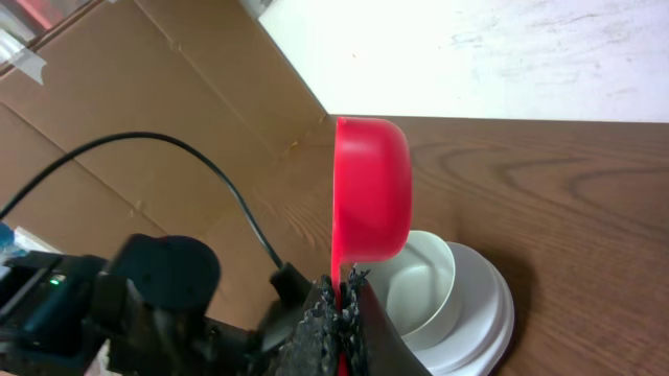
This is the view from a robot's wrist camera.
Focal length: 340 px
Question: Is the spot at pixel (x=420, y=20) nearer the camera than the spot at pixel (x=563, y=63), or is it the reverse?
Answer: spot at pixel (x=563, y=63)

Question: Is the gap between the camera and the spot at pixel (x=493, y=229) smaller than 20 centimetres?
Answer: Nope

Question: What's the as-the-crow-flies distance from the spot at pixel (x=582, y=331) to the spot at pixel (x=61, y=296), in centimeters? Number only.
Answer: 40.3

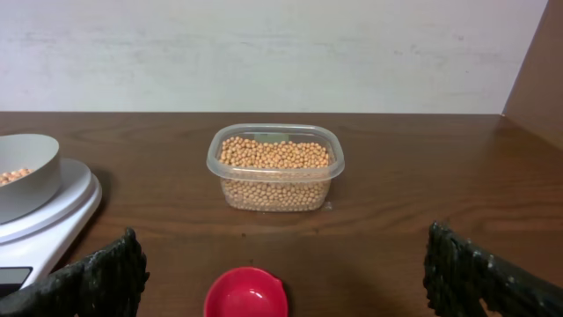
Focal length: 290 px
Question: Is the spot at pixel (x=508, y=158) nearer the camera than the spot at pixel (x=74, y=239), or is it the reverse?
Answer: spot at pixel (x=74, y=239)

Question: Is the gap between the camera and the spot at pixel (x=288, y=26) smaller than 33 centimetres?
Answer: Nope

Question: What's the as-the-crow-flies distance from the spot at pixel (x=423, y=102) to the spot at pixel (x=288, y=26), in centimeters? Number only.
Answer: 33.6

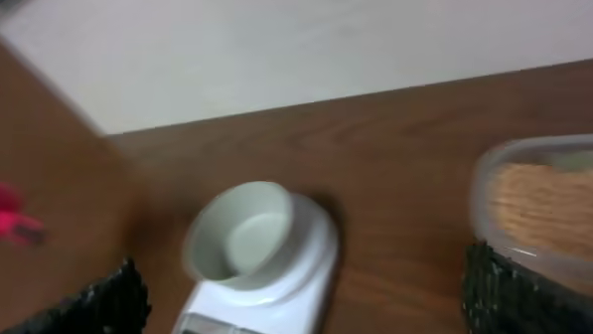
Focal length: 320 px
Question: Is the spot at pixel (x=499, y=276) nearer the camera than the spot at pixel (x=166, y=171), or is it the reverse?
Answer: spot at pixel (x=499, y=276)

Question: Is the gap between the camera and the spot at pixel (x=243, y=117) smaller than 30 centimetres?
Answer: Nope

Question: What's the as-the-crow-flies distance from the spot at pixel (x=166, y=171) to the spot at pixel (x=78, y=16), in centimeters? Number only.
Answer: 35.7

